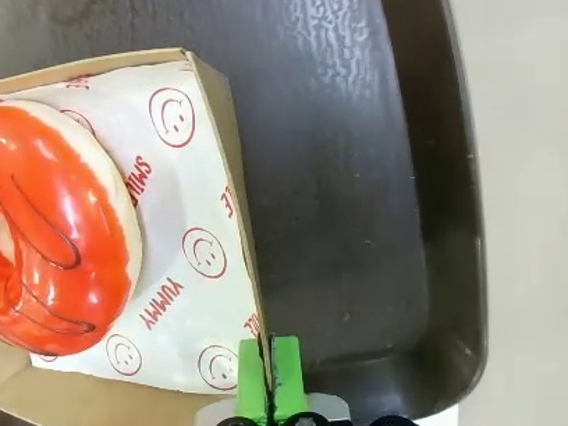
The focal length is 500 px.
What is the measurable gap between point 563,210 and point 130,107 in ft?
1.44

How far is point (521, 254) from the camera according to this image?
0.45 meters

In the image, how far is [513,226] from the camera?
0.45 meters

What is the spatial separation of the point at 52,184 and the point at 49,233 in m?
0.01

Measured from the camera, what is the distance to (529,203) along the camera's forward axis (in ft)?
1.45

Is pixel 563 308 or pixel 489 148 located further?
pixel 563 308

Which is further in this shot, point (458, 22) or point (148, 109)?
point (458, 22)

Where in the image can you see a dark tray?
(365,92)

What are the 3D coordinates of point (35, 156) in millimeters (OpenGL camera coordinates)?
(-74, 17, -138)

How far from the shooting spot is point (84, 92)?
15.2 centimetres

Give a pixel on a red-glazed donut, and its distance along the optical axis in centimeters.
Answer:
(39, 224), 14.0 centimeters

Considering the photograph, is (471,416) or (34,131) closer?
(34,131)

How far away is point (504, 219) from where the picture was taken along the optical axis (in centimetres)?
44.3

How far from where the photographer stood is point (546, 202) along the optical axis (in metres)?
0.44

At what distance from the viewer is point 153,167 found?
0.516 feet

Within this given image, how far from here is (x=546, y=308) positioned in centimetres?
47.6

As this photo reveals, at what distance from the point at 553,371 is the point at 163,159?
528mm

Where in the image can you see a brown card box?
(183, 245)

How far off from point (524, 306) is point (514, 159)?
15.4 centimetres

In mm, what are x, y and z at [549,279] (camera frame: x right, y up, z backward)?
(273, -65, -466)
